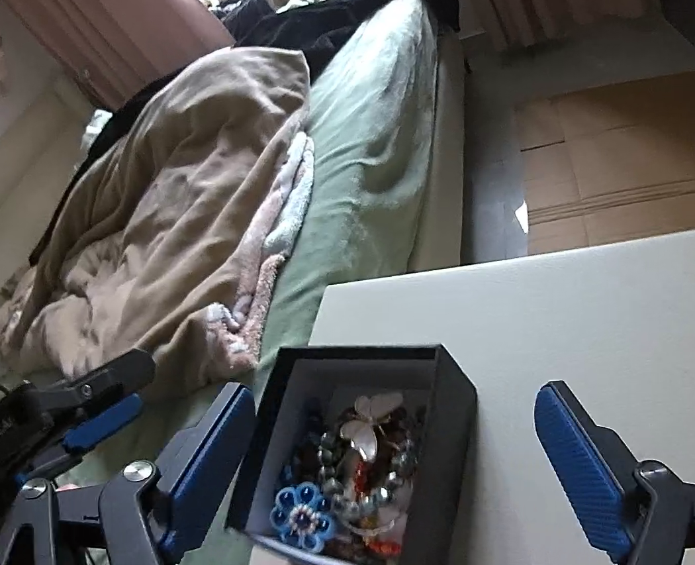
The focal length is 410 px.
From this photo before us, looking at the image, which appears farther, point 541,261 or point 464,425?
point 541,261

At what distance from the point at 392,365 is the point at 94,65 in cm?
228.4

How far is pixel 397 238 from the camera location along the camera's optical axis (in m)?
0.514

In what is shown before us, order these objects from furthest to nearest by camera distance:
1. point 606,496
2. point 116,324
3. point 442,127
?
1. point 442,127
2. point 116,324
3. point 606,496

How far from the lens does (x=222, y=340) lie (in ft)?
1.096

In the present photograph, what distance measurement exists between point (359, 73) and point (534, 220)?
0.475 m

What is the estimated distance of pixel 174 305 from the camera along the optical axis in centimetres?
38.2

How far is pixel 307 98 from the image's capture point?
1.937ft

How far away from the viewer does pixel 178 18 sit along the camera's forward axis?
4.488 ft

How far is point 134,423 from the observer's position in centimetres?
38.6

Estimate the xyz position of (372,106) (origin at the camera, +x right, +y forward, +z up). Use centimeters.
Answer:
(3.2, 55.0, 25.2)

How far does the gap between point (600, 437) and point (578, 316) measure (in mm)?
153

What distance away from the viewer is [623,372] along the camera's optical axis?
0.172 metres

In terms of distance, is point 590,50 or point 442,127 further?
point 590,50

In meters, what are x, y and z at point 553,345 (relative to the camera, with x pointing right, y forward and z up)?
(0.114, 0.205, -0.036)

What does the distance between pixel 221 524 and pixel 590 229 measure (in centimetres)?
79.0

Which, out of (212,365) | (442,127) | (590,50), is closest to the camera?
(212,365)

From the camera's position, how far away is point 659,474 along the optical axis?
0.056 m

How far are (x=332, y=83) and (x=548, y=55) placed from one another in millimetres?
937

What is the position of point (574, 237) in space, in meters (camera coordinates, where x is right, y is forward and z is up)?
(0.449, 0.721, 0.090)

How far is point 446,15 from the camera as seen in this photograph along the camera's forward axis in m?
0.984

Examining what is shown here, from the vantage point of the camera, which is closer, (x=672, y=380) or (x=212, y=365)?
(x=672, y=380)

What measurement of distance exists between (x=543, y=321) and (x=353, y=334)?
0.134 m
